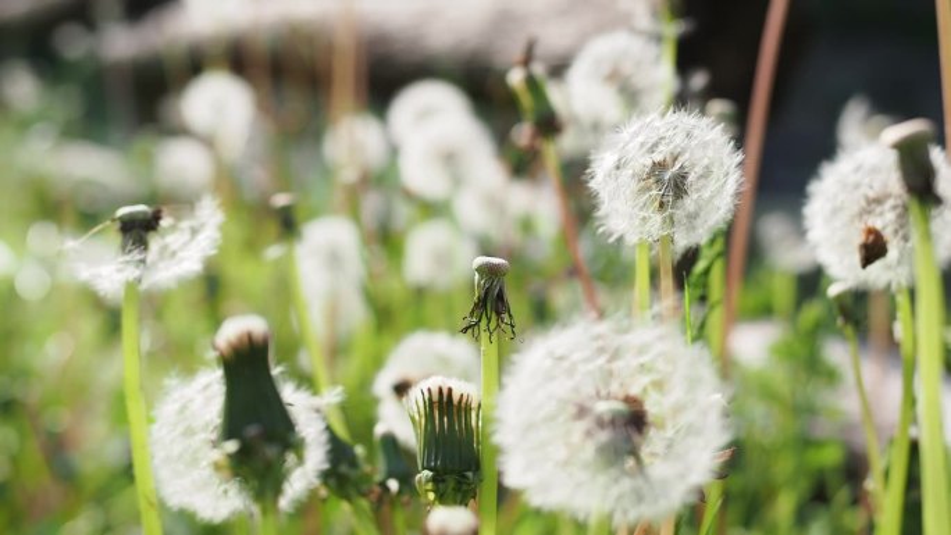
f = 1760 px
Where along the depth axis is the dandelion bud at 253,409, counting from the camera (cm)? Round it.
27 cm

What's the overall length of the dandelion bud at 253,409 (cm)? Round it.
3 cm

